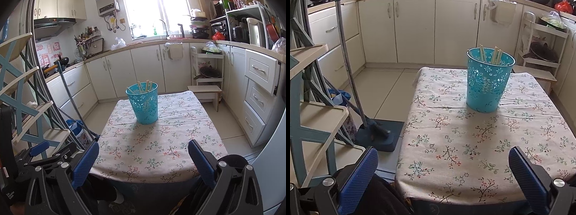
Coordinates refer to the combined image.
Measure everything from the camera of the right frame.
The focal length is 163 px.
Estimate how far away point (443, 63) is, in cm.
152.2
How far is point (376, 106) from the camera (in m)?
1.154
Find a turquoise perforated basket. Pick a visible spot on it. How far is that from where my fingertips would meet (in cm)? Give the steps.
Where the fingertips would meet: pixel (442, 144), depth ≈ 13.1 cm
Turquoise perforated basket: pixel (487, 82), depth ≈ 40.2 cm
Ahead = object depth - fingertip depth = 40.2 - 13.1 = 27.1 cm
Right of the fingertips ≈ 11.4 cm
Down from the fingertips ≈ -8.5 cm
Total distance = √(ahead² + right² + down²) = √(27.1² + 11.4² + (-8.5)²) = 30.6 cm
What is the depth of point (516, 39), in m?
1.269
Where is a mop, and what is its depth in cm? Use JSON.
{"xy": [353, 89], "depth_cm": 59.0}
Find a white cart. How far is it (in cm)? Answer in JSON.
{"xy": [545, 63], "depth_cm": 111.4}
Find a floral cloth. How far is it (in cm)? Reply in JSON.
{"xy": [443, 141], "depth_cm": 37.9}
